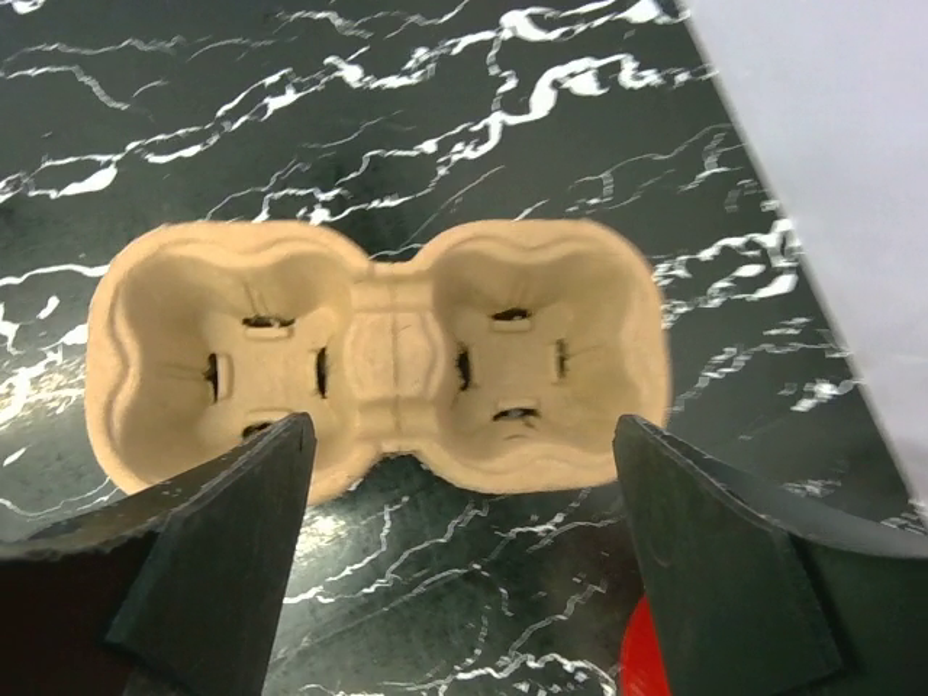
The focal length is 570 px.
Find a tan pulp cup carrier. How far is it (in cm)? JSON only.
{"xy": [487, 355], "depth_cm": 25.3}
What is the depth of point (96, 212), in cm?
27.3
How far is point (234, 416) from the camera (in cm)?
23.5
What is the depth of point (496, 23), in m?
0.316
